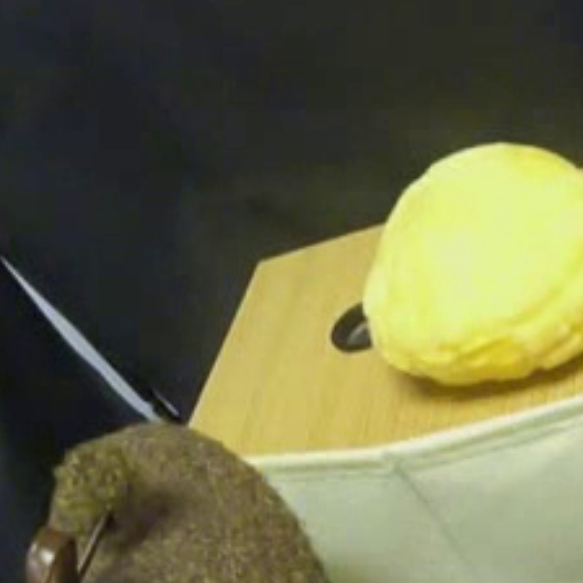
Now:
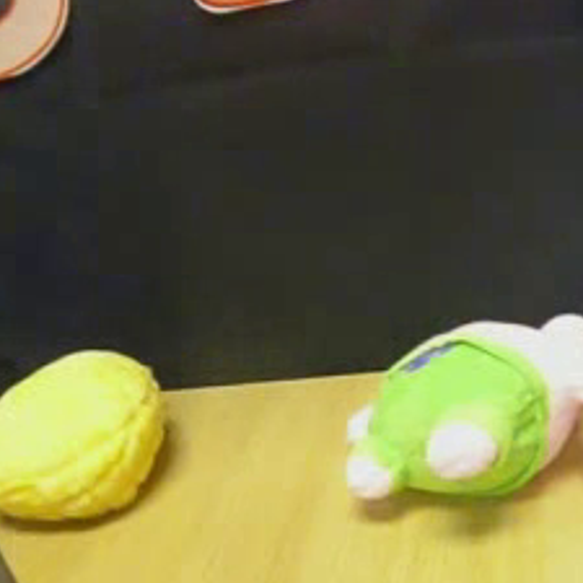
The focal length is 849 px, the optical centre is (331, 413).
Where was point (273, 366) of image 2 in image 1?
out of view
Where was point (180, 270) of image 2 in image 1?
[500, 50]
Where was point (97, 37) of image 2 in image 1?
out of view
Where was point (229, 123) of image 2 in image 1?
out of view
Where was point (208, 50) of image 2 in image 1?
out of view
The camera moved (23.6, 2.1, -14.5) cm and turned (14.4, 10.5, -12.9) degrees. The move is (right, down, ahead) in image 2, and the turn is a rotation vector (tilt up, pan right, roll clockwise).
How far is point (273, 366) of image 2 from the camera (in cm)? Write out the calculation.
Match in image 1: out of view, so can't triangulate
Depth: about 92.6 cm
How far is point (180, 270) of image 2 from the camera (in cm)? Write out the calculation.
Match in image 1: (500, 50)
Lens distortion: too large to triangulate
Depth: about 89.1 cm
